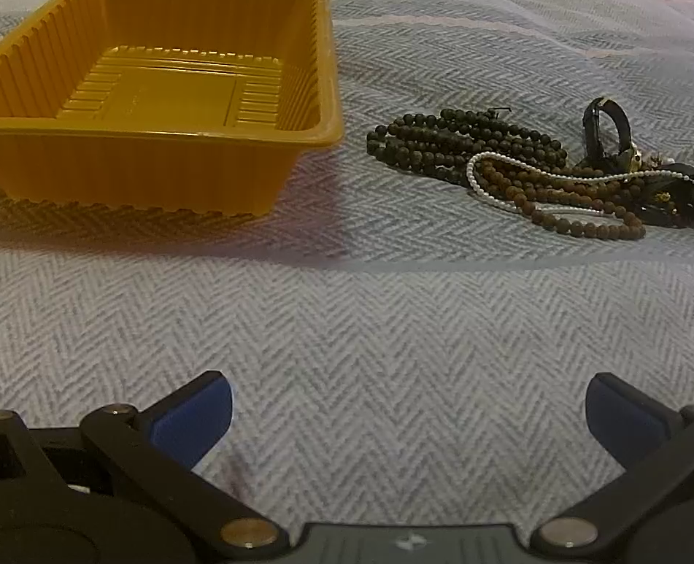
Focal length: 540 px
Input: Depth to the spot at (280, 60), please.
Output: Approx. 40.7 cm
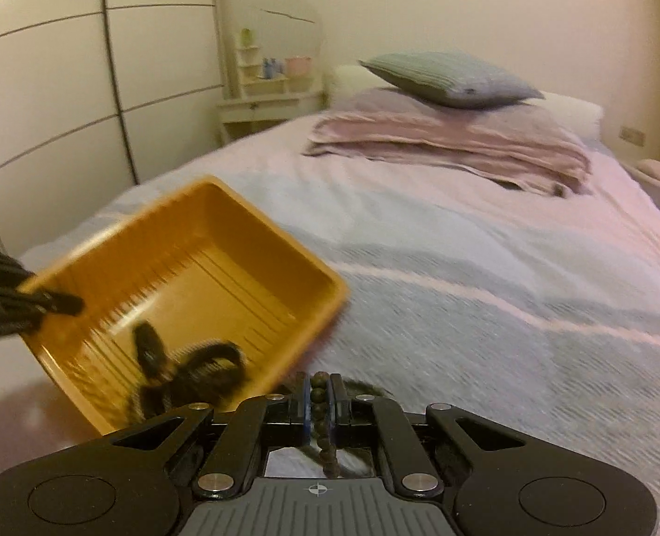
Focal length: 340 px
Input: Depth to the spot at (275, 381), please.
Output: Approx. 26.6 cm
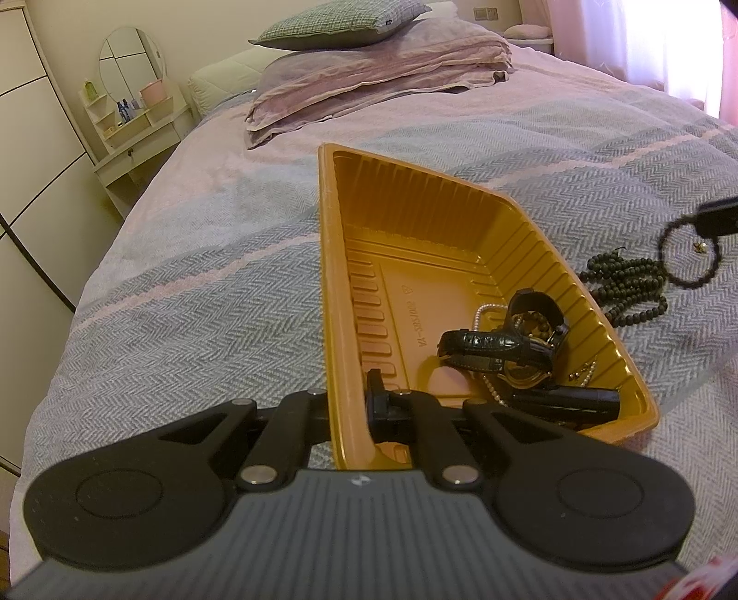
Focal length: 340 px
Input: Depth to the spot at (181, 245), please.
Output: Approx. 49.5 cm
